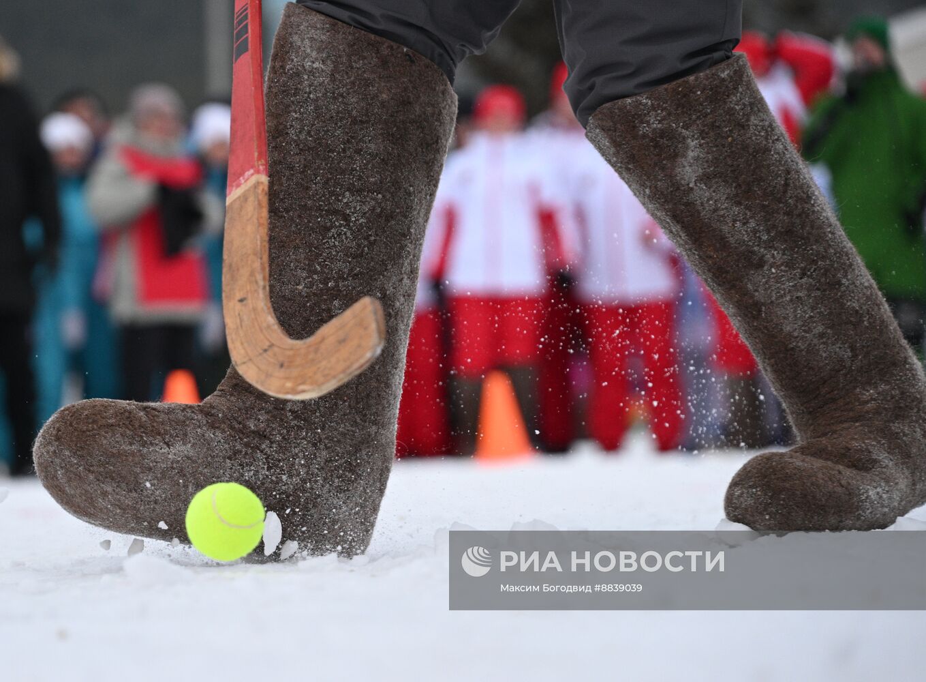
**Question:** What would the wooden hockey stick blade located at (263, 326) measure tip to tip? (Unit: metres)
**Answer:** 0.18 m

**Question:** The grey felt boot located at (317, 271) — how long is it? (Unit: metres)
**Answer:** 0.45 m

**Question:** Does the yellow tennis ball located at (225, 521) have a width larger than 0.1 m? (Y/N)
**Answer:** N

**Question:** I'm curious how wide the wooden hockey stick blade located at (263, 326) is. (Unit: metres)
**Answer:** 0.13 m

